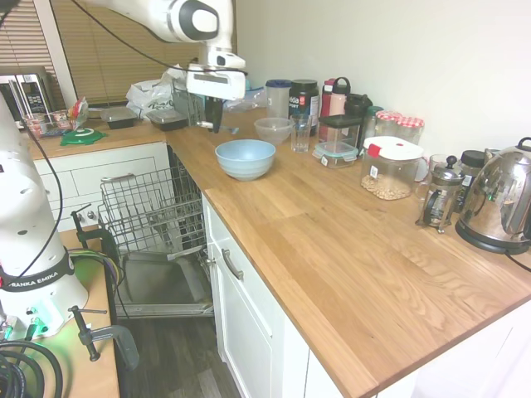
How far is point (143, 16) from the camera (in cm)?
76.8
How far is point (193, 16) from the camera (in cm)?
73.1
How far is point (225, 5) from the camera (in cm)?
79.4
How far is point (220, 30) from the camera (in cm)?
80.7
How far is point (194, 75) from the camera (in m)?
0.917
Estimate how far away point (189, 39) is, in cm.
76.7
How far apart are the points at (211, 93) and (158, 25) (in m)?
0.201
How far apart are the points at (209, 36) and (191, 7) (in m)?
0.076
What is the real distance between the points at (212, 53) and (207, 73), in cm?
6.8
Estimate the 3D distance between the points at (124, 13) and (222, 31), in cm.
22.9
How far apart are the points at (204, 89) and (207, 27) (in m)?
0.175
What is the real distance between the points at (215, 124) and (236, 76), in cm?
15.9
